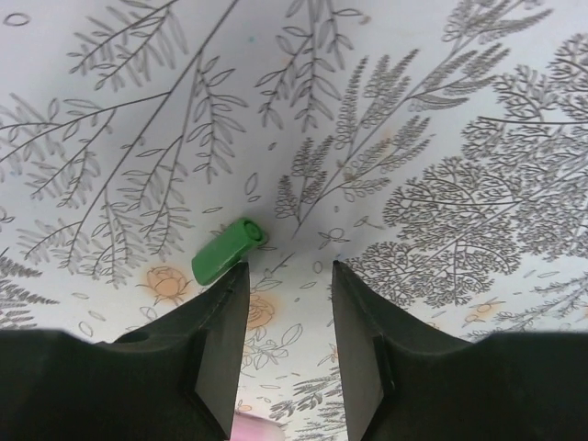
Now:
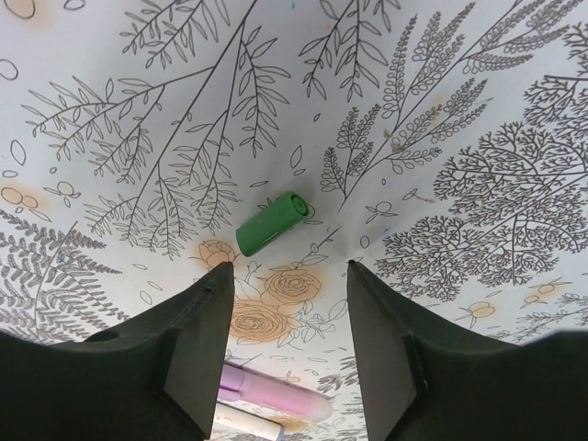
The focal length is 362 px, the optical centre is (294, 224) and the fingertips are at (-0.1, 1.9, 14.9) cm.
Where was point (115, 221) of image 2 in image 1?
[53, 248]
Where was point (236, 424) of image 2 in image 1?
out of view
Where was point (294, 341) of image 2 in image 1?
[246, 368]
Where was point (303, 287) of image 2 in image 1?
[256, 313]
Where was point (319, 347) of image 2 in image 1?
[271, 373]
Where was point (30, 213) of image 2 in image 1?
out of view
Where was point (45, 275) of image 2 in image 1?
out of view
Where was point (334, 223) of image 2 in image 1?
[288, 249]
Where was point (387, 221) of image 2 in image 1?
[339, 247]
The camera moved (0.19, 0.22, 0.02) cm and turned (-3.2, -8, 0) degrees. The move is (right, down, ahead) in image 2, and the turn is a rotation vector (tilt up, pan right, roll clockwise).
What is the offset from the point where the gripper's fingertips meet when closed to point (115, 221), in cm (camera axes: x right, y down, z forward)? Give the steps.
Match in image 1: (53, 248)
Lens distortion: small
With the camera's turn undone = (53, 248) rotated by (3.2, 8, 0) degrees = (121, 227)
Parallax in x = 121 - 115 = 6 px, too small to triangulate
Depth ≈ 14.9 cm
Right of the camera = (x - centre x) × depth / focal length = (115 - 294) × 14.9 / 362 = -7.4 cm
Down from the camera = (y - centre y) × depth / focal length = (221 - 224) × 14.9 / 362 = -0.1 cm
From the fingertips = (right, down, depth) - fingertips = (-7.4, -0.1, 14.9) - (-0.1, 1.9, 14.9) = (-7.3, -2.0, 0.0) cm
Is that point where the fingertips would close? no
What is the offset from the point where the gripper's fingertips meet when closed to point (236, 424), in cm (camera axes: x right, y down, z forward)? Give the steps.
Match in image 1: out of view, so can't triangulate
Depth ≈ 29.7 cm
Right of the camera = (x - centre x) × depth / focal length = (236 - 294) × 29.7 / 362 = -4.8 cm
Down from the camera = (y - centre y) × depth / focal length = (424 - 224) × 29.7 / 362 = 16.4 cm
From the fingertips = (right, down, depth) - fingertips = (-4.8, 16.4, 29.7) - (-0.1, 1.9, 14.9) = (-4.7, 14.5, 14.8) cm
Is that point where the fingertips would close? no
